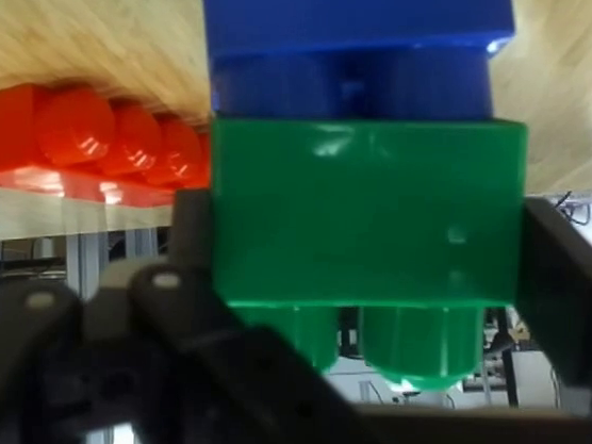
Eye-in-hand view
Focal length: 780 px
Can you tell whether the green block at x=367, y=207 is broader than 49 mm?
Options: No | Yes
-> No
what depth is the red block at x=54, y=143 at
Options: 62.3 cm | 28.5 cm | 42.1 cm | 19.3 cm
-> 28.5 cm
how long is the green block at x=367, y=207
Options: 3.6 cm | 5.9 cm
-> 5.9 cm
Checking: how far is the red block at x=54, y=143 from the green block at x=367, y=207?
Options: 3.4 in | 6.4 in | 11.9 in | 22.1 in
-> 6.4 in
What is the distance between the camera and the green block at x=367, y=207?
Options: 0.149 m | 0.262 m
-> 0.149 m
